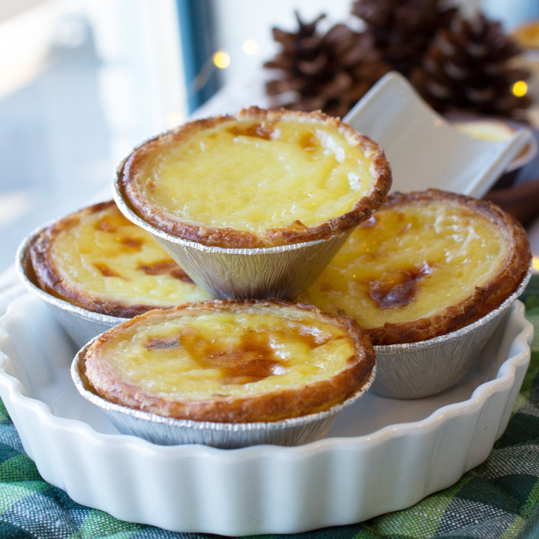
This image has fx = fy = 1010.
Question: Where along the depth axis is the surface at (x=46, y=281), counting from the camera, in centimetres?
Answer: 31.5

Question: So how far away from us is the surface at (x=169, y=234) in this picture, in centimetres?
Answer: 27.8

Question: Which of these is closer to the viewer: the egg custard tart seen at (x=230, y=360) or the white ceramic serving tray seen at (x=428, y=143)?
Answer: egg custard tart

Question: Is the golden browned pastry crust seen at (x=249, y=402) less than 13 cm away from where the picture was taken?
Answer: No

Question: Which has more distance from the camera: the aluminum foil tart tin seen at (x=207, y=428) or the pine cone seen at (x=324, y=68)?
Answer: pine cone

